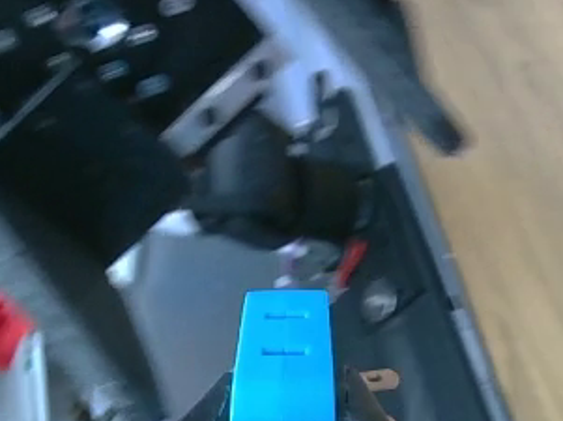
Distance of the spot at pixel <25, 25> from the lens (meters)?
Approximately 0.20 m
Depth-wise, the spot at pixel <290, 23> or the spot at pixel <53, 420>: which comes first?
The spot at pixel <290, 23>
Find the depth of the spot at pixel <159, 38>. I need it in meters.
Approximately 0.21 m
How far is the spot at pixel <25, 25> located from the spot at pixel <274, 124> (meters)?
Approximately 0.30 m
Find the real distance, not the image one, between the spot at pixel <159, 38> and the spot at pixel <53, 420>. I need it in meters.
Approximately 1.93 m
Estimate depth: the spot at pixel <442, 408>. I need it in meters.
Approximately 0.47 m
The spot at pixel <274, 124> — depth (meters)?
Approximately 0.50 m
